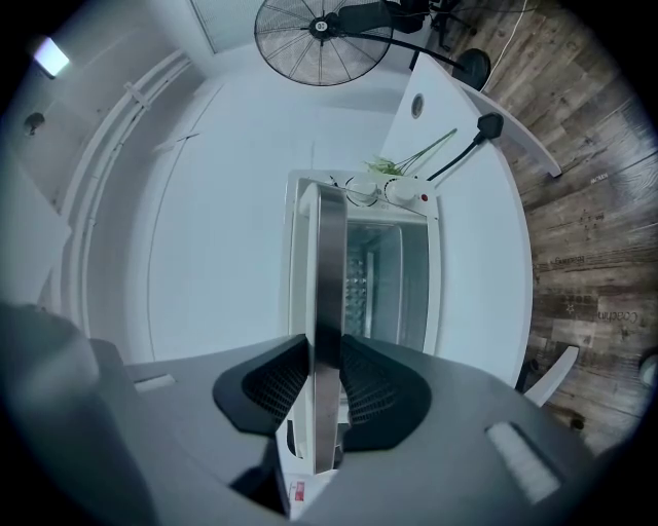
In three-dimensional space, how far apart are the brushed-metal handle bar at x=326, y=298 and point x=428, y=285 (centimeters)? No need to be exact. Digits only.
21
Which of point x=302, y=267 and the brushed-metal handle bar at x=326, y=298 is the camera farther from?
point x=302, y=267
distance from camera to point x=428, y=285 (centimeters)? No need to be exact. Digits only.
23
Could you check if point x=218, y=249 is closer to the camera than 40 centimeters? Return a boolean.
false
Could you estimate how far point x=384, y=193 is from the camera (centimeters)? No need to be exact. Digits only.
22
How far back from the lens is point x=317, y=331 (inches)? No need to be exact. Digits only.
4
